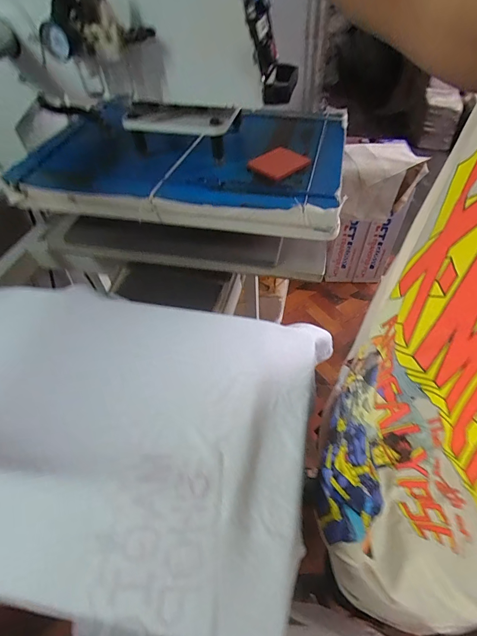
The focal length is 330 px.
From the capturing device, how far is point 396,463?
0.243m

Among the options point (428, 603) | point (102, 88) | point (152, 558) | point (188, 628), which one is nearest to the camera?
point (428, 603)

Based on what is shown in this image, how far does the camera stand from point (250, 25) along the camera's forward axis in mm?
483

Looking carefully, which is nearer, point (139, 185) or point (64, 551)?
point (64, 551)

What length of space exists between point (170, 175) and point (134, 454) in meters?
0.479

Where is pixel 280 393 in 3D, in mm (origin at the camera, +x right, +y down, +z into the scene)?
(63, 112, 459)

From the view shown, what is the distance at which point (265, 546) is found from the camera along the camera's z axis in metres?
0.334

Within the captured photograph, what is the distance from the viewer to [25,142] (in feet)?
2.374

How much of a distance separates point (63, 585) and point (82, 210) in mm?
571

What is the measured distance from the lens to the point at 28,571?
0.329m

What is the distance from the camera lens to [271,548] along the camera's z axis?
333 mm

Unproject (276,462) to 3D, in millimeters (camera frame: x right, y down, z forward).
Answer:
(49, 184, 395)

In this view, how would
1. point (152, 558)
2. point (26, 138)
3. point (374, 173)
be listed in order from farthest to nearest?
point (374, 173), point (26, 138), point (152, 558)

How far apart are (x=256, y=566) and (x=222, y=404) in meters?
0.192

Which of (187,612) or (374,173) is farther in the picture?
(374,173)

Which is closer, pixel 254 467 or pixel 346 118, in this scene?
pixel 254 467

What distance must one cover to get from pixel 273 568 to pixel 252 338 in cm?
30.6

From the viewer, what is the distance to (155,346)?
0.508m

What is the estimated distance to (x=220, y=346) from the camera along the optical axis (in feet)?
1.674

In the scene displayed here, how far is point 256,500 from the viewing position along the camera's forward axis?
14.40 inches

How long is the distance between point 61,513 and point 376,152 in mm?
1646

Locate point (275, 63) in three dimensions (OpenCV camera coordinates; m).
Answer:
(0.067, -0.427, 0.592)
